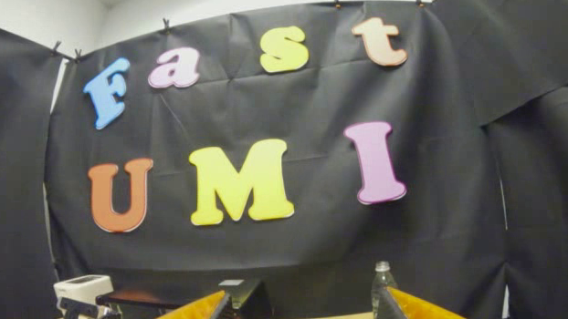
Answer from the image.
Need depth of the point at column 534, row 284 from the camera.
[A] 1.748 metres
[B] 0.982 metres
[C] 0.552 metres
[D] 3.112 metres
[C] 0.552 metres
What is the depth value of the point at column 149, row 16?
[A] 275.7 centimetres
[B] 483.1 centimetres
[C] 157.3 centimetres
[C] 157.3 centimetres
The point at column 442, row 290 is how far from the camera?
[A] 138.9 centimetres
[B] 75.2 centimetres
[B] 75.2 centimetres
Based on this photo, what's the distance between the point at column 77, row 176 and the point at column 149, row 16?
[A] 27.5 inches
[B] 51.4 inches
[B] 51.4 inches
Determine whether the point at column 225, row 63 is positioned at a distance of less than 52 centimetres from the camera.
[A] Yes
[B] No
[B] No
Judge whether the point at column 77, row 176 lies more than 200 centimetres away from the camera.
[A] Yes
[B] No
[B] No
